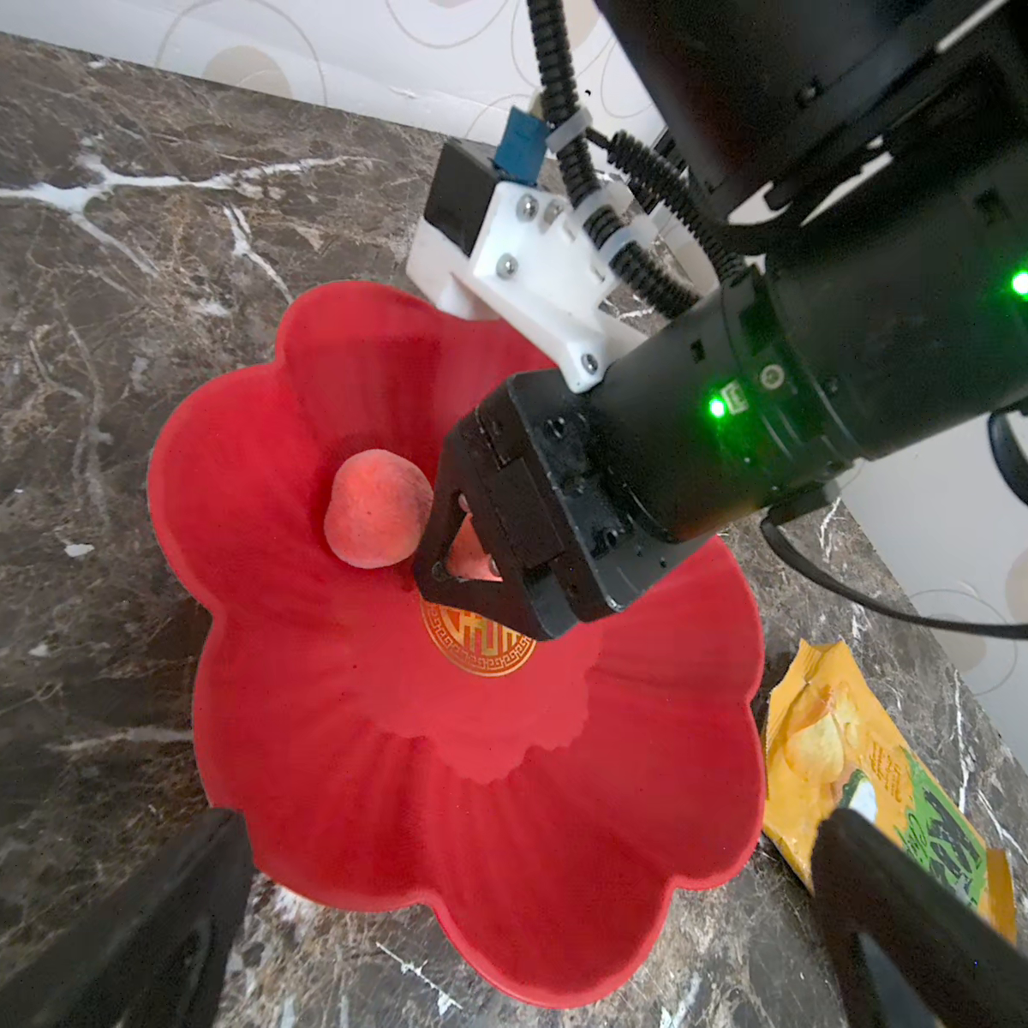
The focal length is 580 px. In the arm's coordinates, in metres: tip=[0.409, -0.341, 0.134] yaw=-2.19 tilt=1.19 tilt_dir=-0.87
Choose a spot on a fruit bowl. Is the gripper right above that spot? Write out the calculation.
Fruit bowl: pixel (337, 730)
Spot straight below the gripper: (380, 884)
Error right in the picture ≈ -0.009 m
Error up in the picture ≈ 0.043 m
Picture right, in the arm's axes = (cos(yaw), sin(yaw)) = (cos(-2.19), sin(-2.19)) = (-0.580, -0.814)
Picture up, in the arm's axes = (-sin(yaw), cos(yaw)) = (0.814, -0.580)
Move = error right · picture right + error up · picture up = -0.009 · (-0.580, -0.814) + 0.043 · (0.814, -0.580) = (0.040, -0.018) m
New position = tip + move = (0.409, -0.341) + (0.040, -0.018) = (0.449, -0.359) m
Length of the move = √(0.040² + (-0.018)²) = 0.044 m
Lined up (within 0.02 m)? 0.044 ≥ 0.02, so no
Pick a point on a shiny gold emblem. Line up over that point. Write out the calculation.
Shiny gold emblem: pixel (481, 643)
Spot straight below the gripper: (380, 884)
Error right in the picture ≈ 0.047 m
Error up in the picture ≈ 0.090 m
Picture right, in the arm's axes = (cos(yaw), sin(yaw)) = (cos(-2.19), sin(-2.19)) = (-0.580, -0.814)
Picture up, in the arm's axes = (-sin(yaw), cos(yaw)) = (0.814, -0.580)
Move = error right · picture right + error up · picture up = 0.047 · (-0.580, -0.814) + 0.090 · (0.814, -0.580) = (0.046, -0.090) m
New position = tip + move = (0.409, -0.341) + (0.046, -0.090) = (0.455, -0.431) m
Length of the move = √(0.046² + (-0.090)²) = 0.101 m
Lined up before the move (within 0.02 m)? 0.101 ≥ 0.02, so no
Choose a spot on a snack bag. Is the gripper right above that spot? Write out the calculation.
Snack bag: pixel (872, 766)
Spot straight below the gripper: (380, 884)
Error right in the picture ≈ 0.302 m
Error up in the picture ≈ 0.076 m
Picture right, in the arm's axes = (cos(yaw), sin(yaw)) = (cos(-2.19), sin(-2.19)) = (-0.580, -0.814)
Picture up, in the arm's axes = (-sin(yaw), cos(yaw)) = (0.814, -0.580)
Move = error right · picture right + error up · picture up = 0.302 · (-0.580, -0.814) + 0.076 · (0.814, -0.580) = (-0.113, -0.290) m
New position = tip + move = (0.409, -0.341) + (-0.113, -0.290) = (0.296, -0.631) m
Length of the move = √((-0.113)² + (-0.290)²) = 0.311 m
Lined up (within 0.02 m)? 0.311 ≥ 0.02, so no
